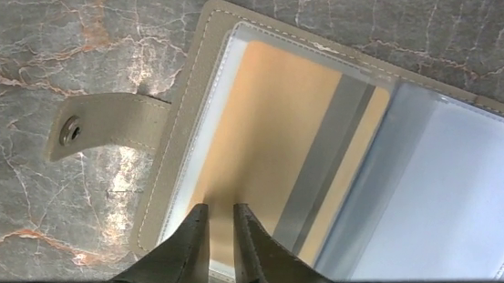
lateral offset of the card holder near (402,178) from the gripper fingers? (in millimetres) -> 66 mm right
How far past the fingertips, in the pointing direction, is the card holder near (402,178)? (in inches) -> 0.2 in
